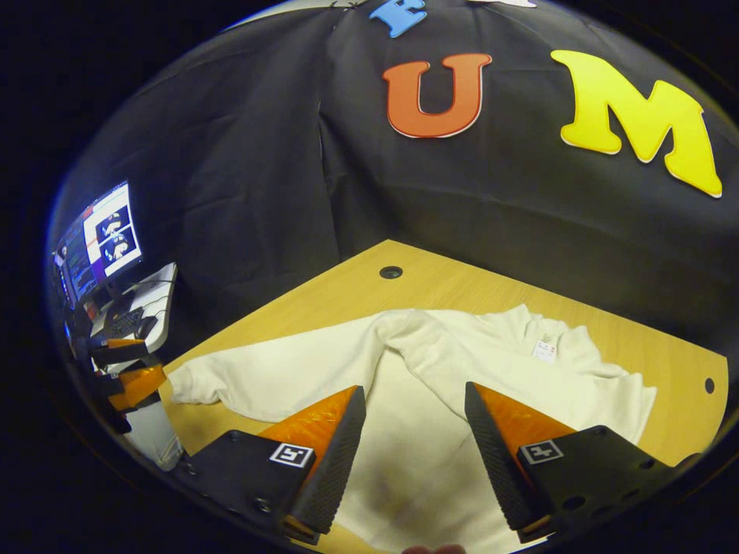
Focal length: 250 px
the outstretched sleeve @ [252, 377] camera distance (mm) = 347
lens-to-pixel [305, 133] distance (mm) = 653
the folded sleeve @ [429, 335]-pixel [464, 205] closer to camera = folded sleeve @ [429, 335]
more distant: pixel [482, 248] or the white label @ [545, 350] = pixel [482, 248]
